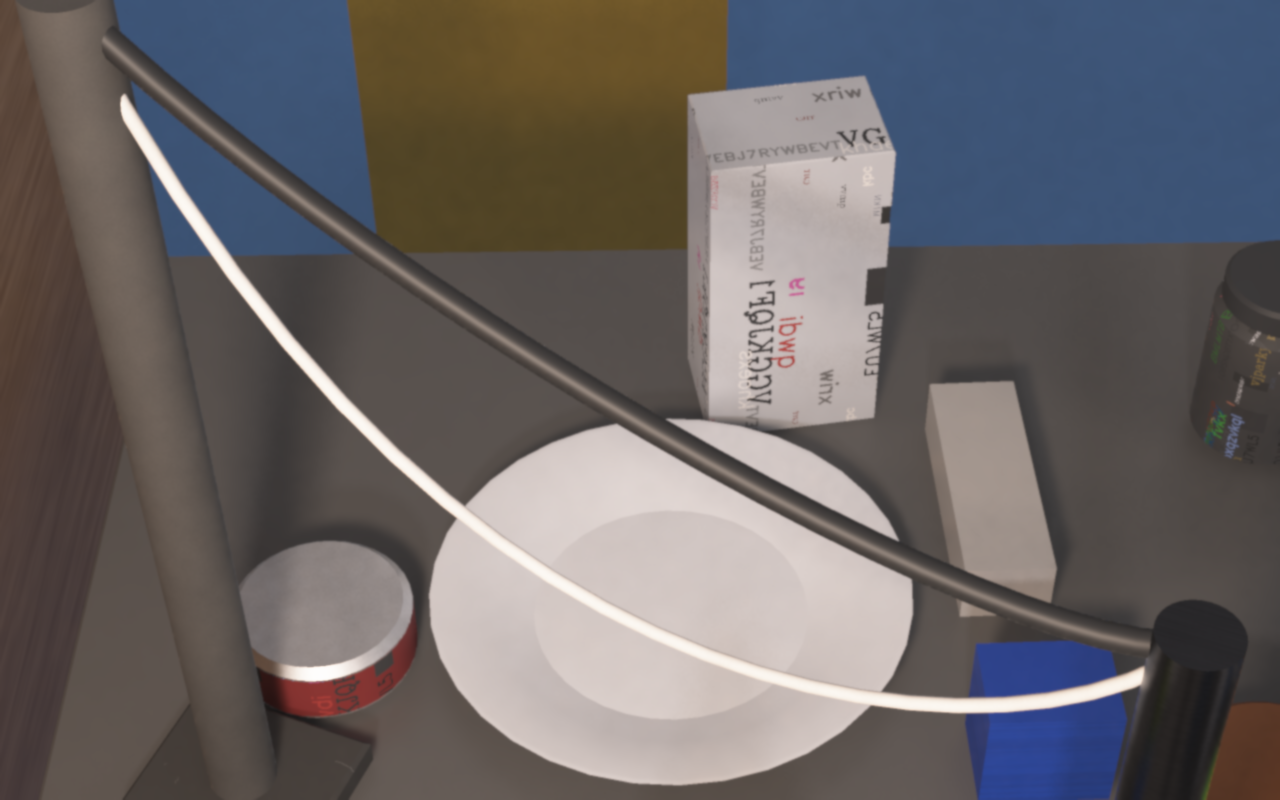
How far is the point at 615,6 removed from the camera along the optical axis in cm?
213.3

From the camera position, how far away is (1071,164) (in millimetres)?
2820

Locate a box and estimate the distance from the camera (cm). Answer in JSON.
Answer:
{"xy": [787, 252], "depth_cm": 106.5}

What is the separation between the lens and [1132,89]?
2934 millimetres

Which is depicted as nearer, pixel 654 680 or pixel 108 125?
pixel 108 125

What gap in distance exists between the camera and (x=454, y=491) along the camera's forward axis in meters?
1.120

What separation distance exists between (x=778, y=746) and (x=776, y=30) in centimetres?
217.1

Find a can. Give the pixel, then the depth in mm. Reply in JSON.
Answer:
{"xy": [329, 627], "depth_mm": 1011}

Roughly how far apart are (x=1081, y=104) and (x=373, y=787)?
2122 millimetres

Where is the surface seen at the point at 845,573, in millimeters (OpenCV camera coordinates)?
(99, 83, 1062)

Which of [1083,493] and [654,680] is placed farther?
[1083,493]

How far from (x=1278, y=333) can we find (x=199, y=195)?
195.6 cm

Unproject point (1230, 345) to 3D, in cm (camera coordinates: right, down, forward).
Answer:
(28.8, -2.7, 108.1)

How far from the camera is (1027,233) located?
2.722 metres

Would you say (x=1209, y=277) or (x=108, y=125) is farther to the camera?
(x=1209, y=277)

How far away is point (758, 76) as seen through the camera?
9.735 ft

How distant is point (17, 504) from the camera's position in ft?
3.718

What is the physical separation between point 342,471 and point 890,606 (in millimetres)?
292

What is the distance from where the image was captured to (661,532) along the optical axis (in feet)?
3.584
